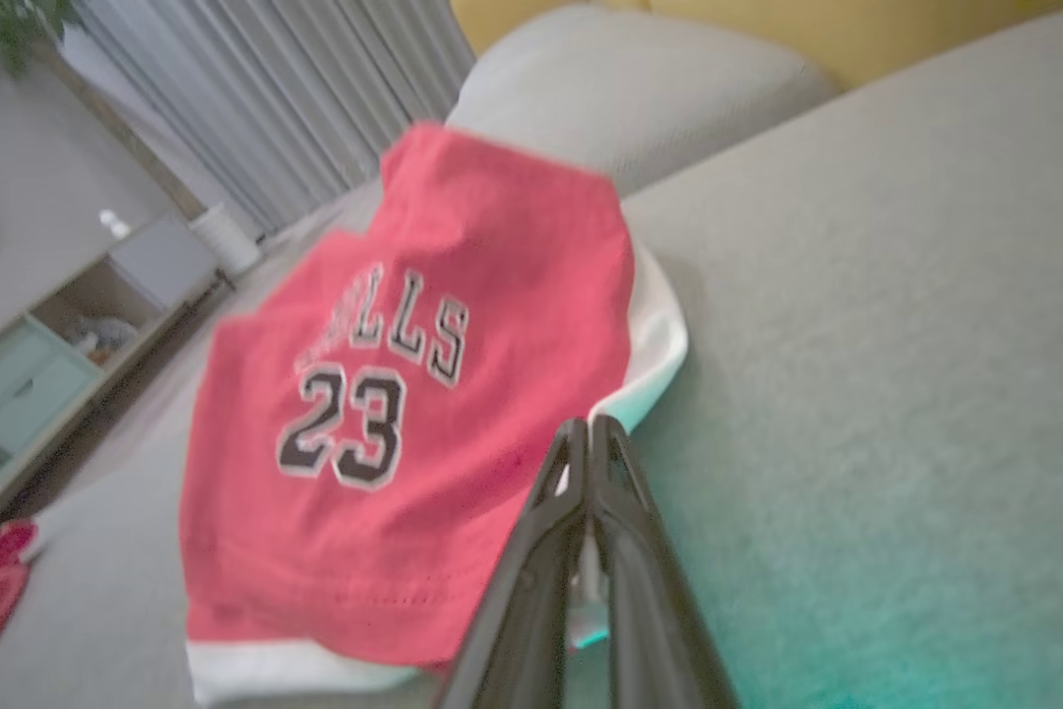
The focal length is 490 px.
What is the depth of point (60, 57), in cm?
210.4
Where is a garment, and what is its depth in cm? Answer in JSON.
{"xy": [471, 323], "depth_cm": 14.3}
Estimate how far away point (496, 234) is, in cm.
15.3
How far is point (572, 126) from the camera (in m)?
0.53
